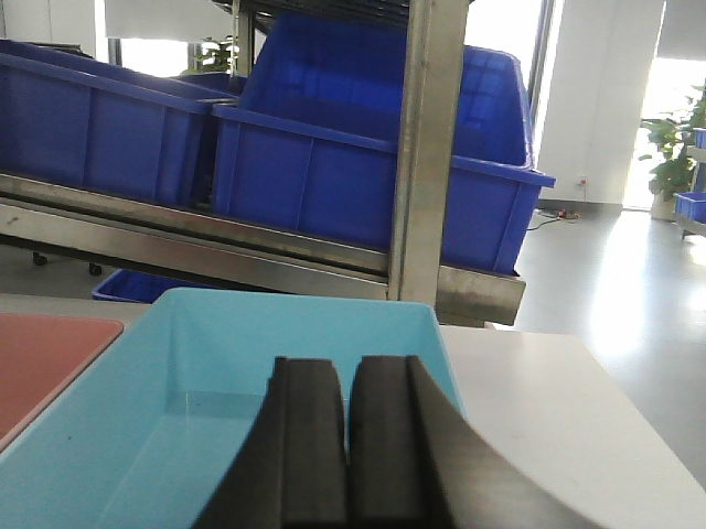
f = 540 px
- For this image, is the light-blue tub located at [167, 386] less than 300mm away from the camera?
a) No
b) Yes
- a)
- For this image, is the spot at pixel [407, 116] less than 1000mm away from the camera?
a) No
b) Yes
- b)
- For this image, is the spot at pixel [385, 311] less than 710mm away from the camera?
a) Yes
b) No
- a)
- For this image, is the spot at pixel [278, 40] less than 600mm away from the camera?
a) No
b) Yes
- a)
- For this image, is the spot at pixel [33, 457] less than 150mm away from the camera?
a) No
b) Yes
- a)
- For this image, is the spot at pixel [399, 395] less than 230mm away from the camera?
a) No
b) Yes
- b)
